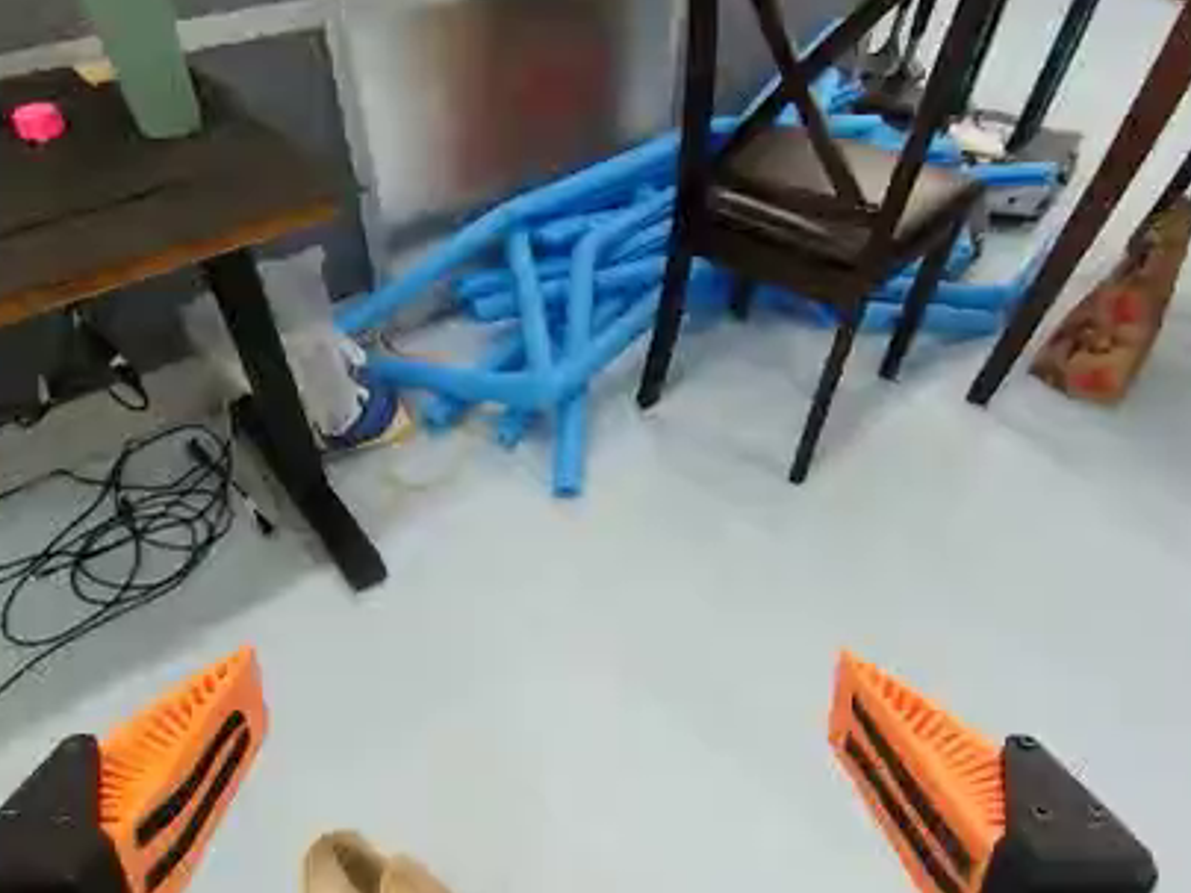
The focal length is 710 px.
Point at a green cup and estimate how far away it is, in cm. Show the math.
Position in the image: (137, 33)
Edge pixels: (103, 46), (175, 19)
Size in the image = √((175 − 103)² + (46 − 19)²) = 77 px
Physical size ≈ 8.2 cm
Distance from the camera = focal length × physical size / size in the image = 710 × 8.2 / 77 = 75.6 cm
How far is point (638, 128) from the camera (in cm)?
176.3
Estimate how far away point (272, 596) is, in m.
1.179
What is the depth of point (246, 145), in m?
0.820
